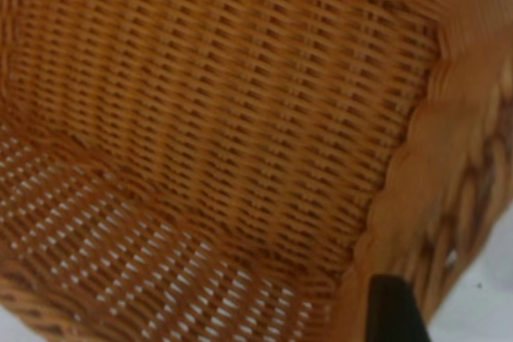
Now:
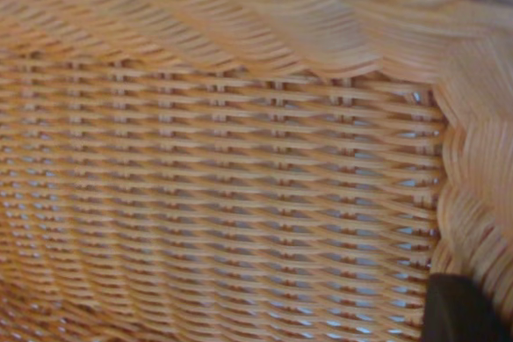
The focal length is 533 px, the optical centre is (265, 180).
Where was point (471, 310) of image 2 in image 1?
on the gripper
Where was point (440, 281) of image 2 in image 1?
on the gripper
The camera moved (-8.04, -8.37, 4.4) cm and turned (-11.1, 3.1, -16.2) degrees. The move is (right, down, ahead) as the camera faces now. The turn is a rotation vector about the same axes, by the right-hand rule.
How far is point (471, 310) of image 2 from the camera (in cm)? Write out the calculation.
Same point in image 1: it moves with the camera, so can't triangulate
Depth ~ 10.5 cm
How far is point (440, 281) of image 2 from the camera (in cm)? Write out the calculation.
Same point in image 1: it moves with the camera, so can't triangulate
Depth ~ 11.9 cm
